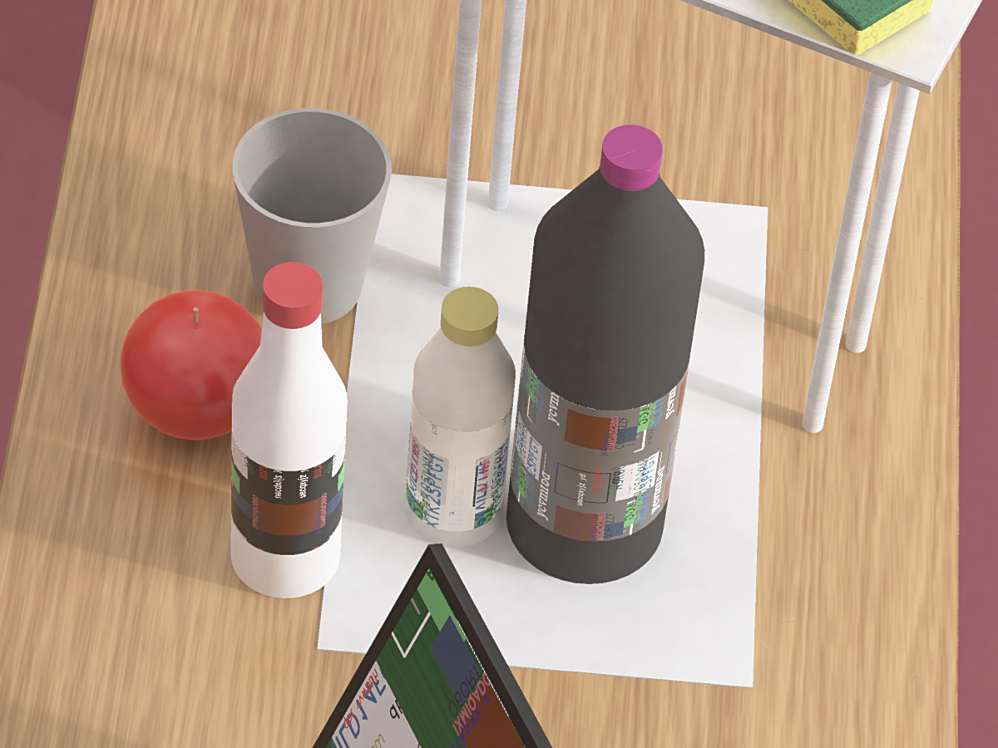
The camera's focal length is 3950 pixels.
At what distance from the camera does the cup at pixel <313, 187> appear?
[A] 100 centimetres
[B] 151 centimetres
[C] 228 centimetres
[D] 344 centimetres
[C]
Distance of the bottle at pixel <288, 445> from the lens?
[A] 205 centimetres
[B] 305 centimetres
[A]
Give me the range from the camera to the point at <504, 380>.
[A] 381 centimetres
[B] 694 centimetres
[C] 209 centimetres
[C]
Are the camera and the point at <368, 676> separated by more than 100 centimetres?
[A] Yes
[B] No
[A]
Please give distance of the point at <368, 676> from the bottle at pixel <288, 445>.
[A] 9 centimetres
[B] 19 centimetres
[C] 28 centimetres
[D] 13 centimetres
[D]
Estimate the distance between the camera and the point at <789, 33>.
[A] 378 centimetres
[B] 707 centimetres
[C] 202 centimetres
[C]
